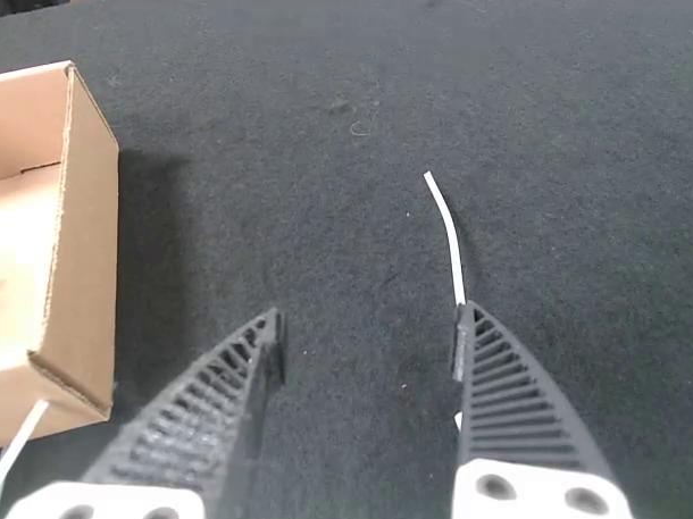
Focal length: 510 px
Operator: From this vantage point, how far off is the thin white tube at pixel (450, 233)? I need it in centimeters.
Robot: 22.7 centimeters
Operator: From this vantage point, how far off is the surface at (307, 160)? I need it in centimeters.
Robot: 26.0 centimeters
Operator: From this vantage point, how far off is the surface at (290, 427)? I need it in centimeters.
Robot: 18.4 centimeters
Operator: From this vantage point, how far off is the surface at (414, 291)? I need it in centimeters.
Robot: 21.2 centimeters
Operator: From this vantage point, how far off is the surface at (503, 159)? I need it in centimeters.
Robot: 24.9 centimeters
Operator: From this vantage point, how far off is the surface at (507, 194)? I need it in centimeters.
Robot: 23.6 centimeters
